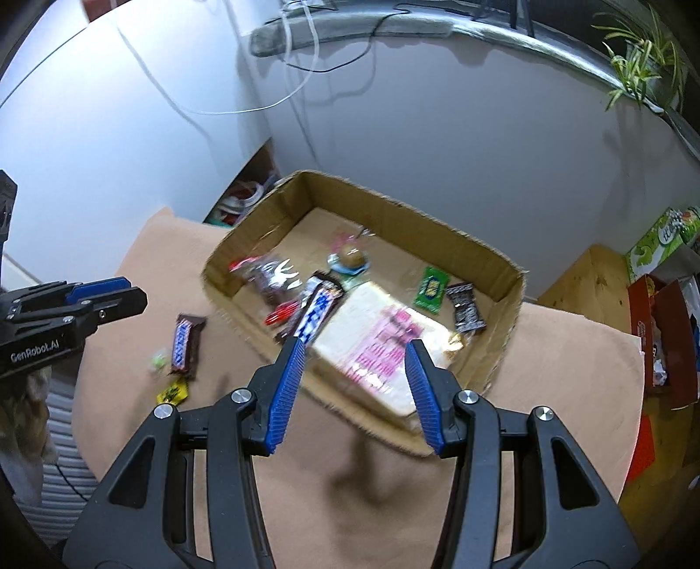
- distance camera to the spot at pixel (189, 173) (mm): 455
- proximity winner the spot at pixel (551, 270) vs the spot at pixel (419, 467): spot at pixel (419, 467)
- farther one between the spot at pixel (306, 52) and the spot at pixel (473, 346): spot at pixel (306, 52)
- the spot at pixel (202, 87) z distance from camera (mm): 386
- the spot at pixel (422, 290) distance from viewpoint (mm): 254
